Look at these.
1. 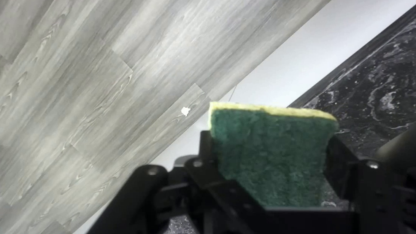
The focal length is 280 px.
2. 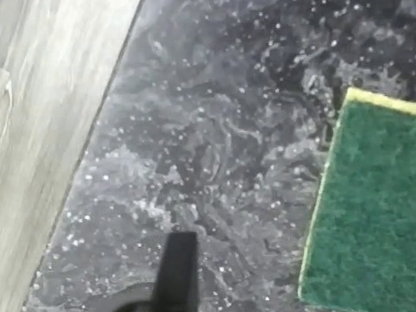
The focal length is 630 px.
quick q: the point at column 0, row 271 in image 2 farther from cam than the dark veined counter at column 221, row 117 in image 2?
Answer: yes
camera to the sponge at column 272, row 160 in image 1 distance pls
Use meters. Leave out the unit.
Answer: 0.16
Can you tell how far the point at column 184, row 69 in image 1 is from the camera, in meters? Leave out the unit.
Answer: 1.29
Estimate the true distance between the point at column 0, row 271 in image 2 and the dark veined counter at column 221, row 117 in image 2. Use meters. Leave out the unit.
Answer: 1.36
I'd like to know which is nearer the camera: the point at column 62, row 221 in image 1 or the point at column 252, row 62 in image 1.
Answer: point at column 252, row 62 in image 1
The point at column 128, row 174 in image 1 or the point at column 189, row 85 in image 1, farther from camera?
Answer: point at column 128, row 174 in image 1
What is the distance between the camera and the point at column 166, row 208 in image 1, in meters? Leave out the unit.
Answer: 0.11
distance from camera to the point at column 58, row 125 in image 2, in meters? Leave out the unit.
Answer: 1.31
